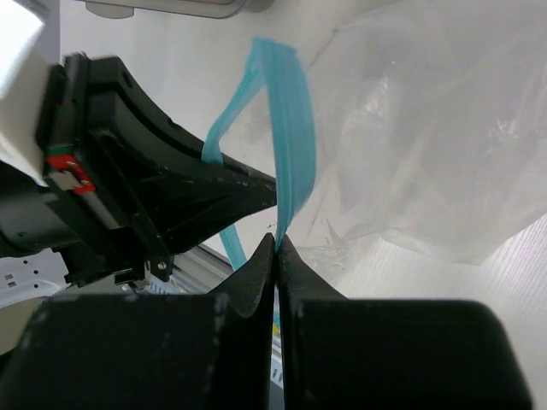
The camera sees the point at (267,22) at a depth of 40.4 centimeters.
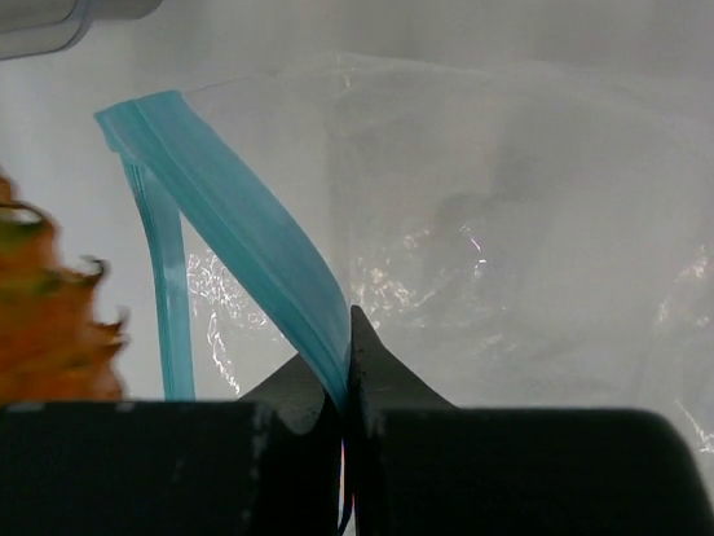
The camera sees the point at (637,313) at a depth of 27.2 centimeters.
